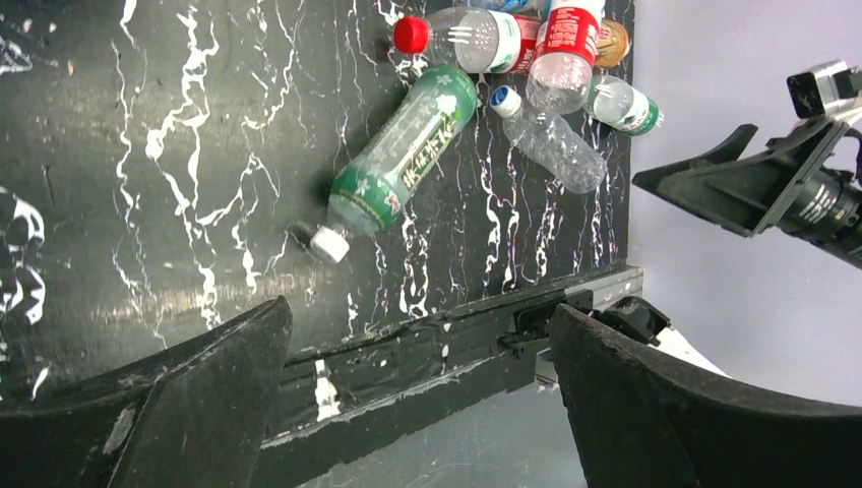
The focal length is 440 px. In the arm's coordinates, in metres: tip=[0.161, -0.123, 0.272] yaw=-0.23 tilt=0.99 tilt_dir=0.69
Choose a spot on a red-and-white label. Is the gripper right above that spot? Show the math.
Red-and-white label: pixel (572, 25)
Going straight down, the gripper lands at: (198, 239)
Gap right in the picture ~ 0.326 m
Gap up in the picture ~ 0.199 m
Picture right, in the arm's axes = (cos(yaw), sin(yaw)) = (cos(-0.23), sin(-0.23)) = (0.974, -0.228)
Picture up, in the arm's axes = (-sin(yaw), cos(yaw)) = (0.228, 0.974)
Move = gap right * picture right + gap up * picture up = 0.326 * (0.974, -0.228) + 0.199 * (0.228, 0.974) = (0.363, 0.119) m
Goal = tip + move = (0.161, -0.123) + (0.363, 0.119) = (0.524, -0.004) m
Length of the move = sqrt(0.363**2 + 0.119**2) = 0.382 m
Lined up (within 0.02 m)? 0.382 >= 0.02, so no
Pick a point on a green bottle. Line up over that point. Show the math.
Green bottle: pixel (375, 183)
Going straight down, the gripper lands at: (198, 239)
Gap right in the picture ~ 0.125 m
Gap up in the picture ~ 0.043 m
Picture right, in the arm's axes = (cos(yaw), sin(yaw)) = (cos(-0.23), sin(-0.23)) = (0.974, -0.228)
Picture up, in the arm's axes = (-sin(yaw), cos(yaw)) = (0.228, 0.974)
Move = gap right * picture right + gap up * picture up = 0.125 * (0.974, -0.228) + 0.043 * (0.228, 0.974) = (0.132, 0.013) m
Goal = tip + move = (0.161, -0.123) + (0.132, 0.013) = (0.293, -0.110) m
Length of the move = sqrt(0.132**2 + 0.013**2) = 0.133 m
Lined up already (within 0.02 m)? 0.133 >= 0.02, so no
